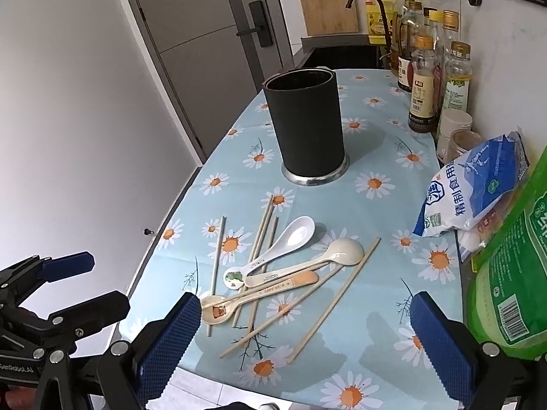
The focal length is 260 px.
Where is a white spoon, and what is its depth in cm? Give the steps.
Position in the image: (300, 230)
Edges: (226, 286), (313, 221)
Span in pixels = sqrt((313 - 226)^2 + (286 - 221)^2) = 109 px
True span: about 14.2 cm
Distance from the camera = focal length * true span / span in pixels = 260 * 14.2 / 109 = 33.9 cm
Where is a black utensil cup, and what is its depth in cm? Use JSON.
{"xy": [302, 97], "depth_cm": 30.7}
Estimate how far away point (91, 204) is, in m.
1.08
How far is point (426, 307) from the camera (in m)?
0.09
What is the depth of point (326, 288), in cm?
30.5
